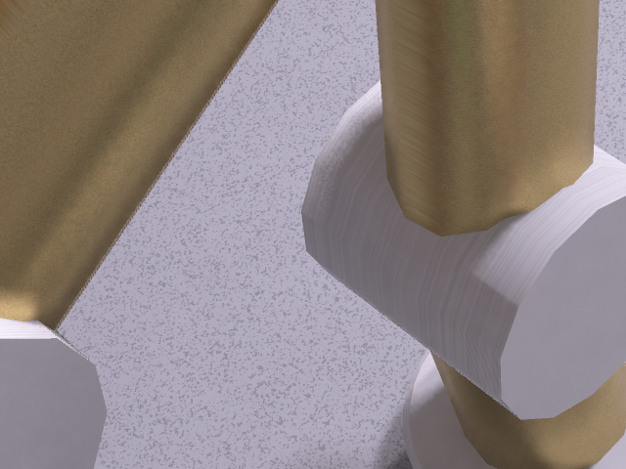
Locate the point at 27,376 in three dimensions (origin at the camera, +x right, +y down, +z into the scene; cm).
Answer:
(-8.5, 4.3, 55.4)

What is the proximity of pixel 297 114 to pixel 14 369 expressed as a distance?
48.0 centimetres

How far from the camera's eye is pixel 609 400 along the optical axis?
77.9cm

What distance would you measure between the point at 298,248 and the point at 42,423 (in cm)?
39.7

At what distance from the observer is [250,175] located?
993mm

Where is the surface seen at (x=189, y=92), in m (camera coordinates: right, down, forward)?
(-0.036, -0.042, 0.539)

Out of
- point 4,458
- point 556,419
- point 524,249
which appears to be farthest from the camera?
point 556,419

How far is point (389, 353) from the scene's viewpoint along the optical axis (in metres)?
0.91

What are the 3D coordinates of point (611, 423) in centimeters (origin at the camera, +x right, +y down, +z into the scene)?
(12.8, 8.1, 79.1)

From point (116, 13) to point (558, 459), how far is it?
35.2cm

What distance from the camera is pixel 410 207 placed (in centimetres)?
67.9

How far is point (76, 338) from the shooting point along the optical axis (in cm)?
96.1

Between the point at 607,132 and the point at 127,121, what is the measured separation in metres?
0.46

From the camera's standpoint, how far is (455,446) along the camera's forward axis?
825 millimetres

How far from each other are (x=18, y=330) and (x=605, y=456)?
34.0cm

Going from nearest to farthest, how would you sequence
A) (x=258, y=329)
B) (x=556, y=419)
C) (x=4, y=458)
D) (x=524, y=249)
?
(x=4, y=458) < (x=524, y=249) < (x=556, y=419) < (x=258, y=329)

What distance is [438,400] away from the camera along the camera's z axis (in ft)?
2.76

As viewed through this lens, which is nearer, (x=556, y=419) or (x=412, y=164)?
(x=412, y=164)

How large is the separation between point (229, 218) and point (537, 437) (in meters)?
0.27

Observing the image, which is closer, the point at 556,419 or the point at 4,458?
the point at 4,458

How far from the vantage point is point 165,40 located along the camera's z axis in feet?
1.72

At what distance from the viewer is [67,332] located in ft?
3.17
